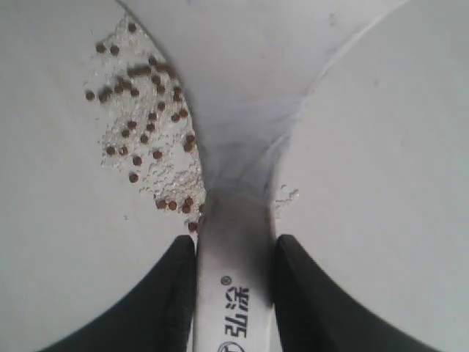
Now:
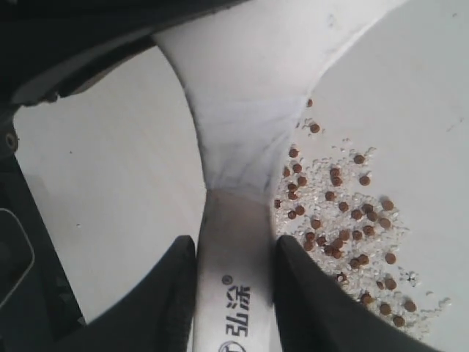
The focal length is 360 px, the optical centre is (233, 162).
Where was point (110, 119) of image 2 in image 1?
out of view
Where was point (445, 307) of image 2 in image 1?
[295, 196]
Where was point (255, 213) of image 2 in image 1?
moved
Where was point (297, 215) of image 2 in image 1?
[180, 119]
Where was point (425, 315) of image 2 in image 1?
[279, 204]
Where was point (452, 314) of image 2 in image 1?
[299, 202]
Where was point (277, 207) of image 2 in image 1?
[161, 109]
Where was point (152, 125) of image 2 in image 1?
[21, 12]
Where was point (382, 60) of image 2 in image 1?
out of view
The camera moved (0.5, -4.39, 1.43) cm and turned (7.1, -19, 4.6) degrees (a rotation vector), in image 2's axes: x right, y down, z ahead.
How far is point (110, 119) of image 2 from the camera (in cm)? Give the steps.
Same point in image 1: out of view, so can't triangulate
Depth by eye ~ 42.9 cm
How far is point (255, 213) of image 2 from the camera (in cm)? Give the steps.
Same point in image 1: it moved, so can't triangulate
Depth by eye ~ 10.8 cm
